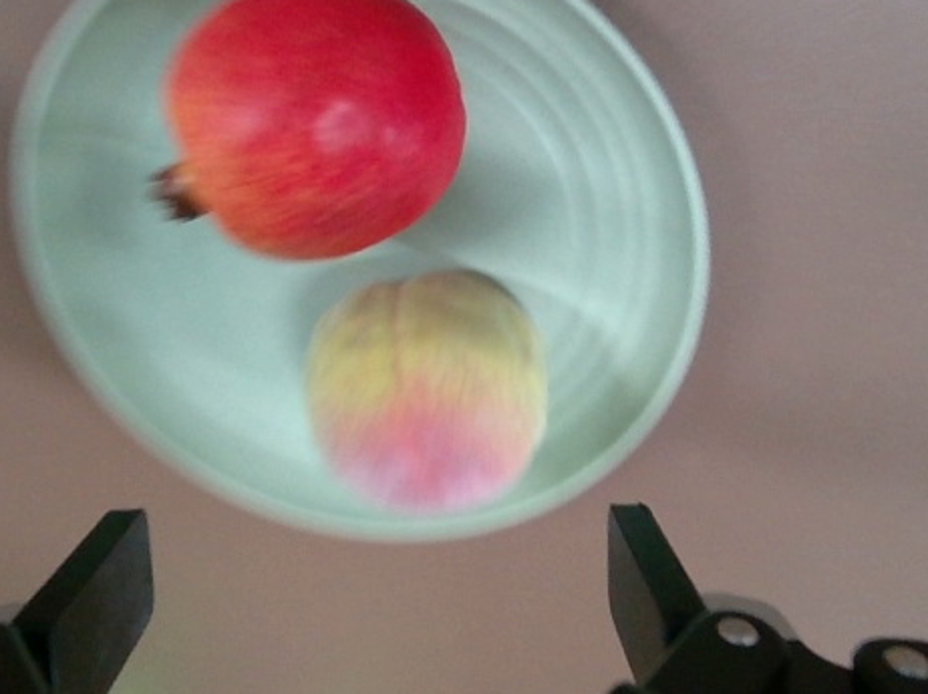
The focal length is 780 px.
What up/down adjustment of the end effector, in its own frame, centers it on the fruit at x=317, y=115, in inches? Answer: 3.4 inches up
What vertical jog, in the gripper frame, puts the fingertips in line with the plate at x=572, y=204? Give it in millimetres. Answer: 61 millimetres up
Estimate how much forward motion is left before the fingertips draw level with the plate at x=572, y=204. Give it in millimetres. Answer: 90 millimetres
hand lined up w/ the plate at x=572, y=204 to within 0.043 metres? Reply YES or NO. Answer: NO
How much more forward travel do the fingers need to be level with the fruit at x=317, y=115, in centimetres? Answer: 2.9 centimetres
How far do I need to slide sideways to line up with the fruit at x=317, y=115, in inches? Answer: 0.6 inches to the left
